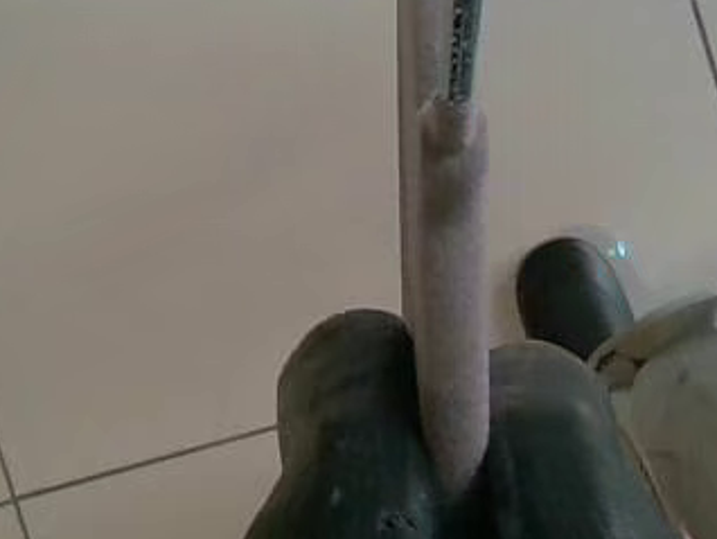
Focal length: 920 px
Q: What is the direct line distance between pixel (145, 517) and pixel (400, 447) (centimeters)? A rough figure will do.
A: The straight-line distance between pixel (145, 517) and pixel (400, 447) is 66 cm.
Q: What's the distance to pixel (145, 517) from the camera position (centimeters)? A rough figure will do.
A: The range from the camera to pixel (145, 517) is 69 cm.
Q: For pixel (634, 305) and pixel (400, 447), whose distance to the camera is larger?
A: Between pixel (634, 305) and pixel (400, 447), the object deeper in the scene is pixel (634, 305).
